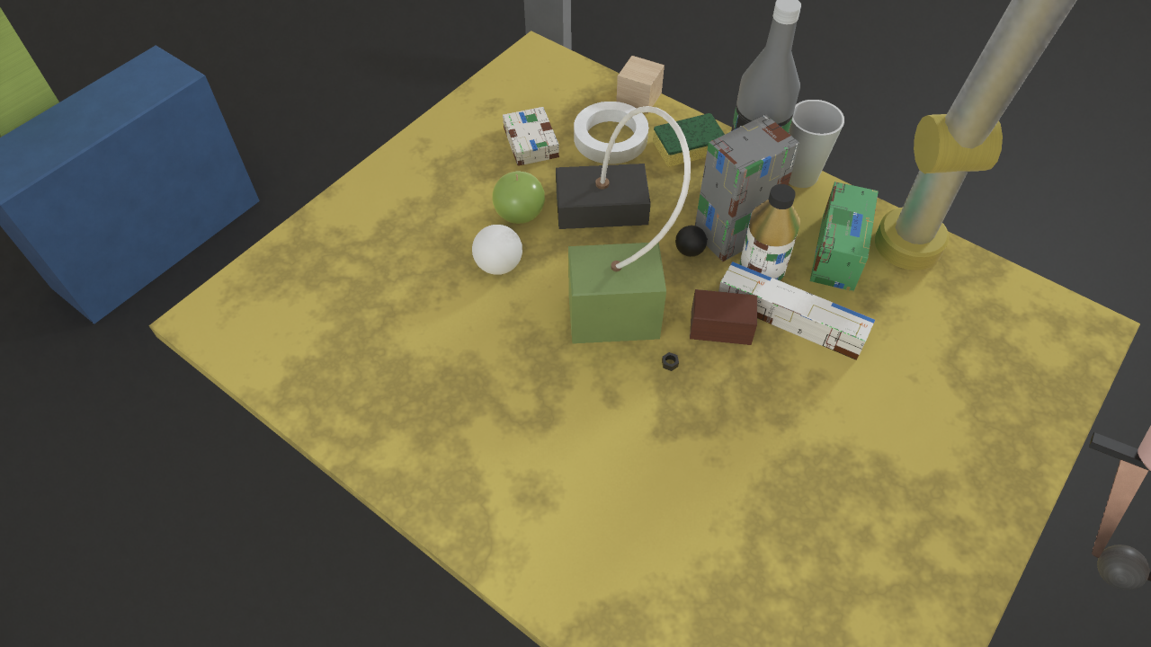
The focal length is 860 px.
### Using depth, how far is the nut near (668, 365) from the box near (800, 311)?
about 17.9 cm

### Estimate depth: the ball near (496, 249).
about 110.9 cm

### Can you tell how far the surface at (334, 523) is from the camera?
about 178.7 cm

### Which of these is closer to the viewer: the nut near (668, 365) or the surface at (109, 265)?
the nut near (668, 365)

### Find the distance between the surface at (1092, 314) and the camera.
about 111.9 cm

